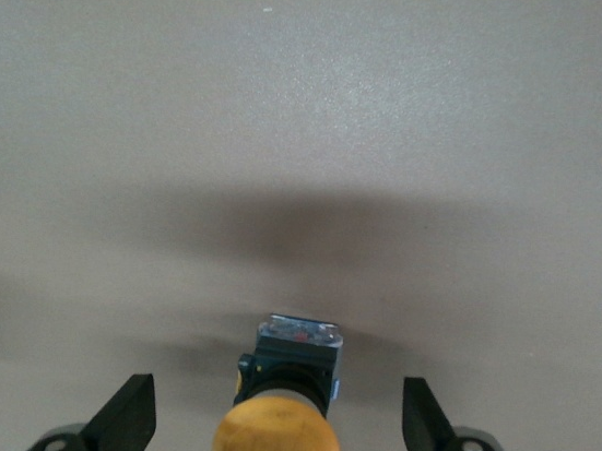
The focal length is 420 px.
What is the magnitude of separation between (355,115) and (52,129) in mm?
134

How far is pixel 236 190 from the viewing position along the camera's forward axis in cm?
18.9

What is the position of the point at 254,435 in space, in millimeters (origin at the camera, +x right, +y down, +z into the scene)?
(-13, 60, 120)

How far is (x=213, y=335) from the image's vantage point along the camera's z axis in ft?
0.660

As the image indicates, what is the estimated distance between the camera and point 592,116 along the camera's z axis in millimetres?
172

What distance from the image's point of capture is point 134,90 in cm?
18.5

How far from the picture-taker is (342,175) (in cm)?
18.4

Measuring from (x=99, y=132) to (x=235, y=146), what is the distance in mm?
61

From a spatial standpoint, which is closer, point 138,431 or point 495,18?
point 138,431

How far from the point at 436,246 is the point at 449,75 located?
72 mm

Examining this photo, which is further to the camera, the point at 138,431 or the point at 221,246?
the point at 221,246

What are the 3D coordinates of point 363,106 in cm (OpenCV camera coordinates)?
(2.6, -5.0, 17.9)

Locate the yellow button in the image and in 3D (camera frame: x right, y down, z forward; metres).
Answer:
(276, 446), at (-0.007, 0.063, 0.120)

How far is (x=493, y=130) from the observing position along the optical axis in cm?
17.6

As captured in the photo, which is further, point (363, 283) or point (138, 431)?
point (363, 283)

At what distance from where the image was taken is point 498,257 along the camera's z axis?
0.184m

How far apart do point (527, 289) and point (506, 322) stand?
0.018 meters

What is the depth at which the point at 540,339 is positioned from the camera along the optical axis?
0.620ft
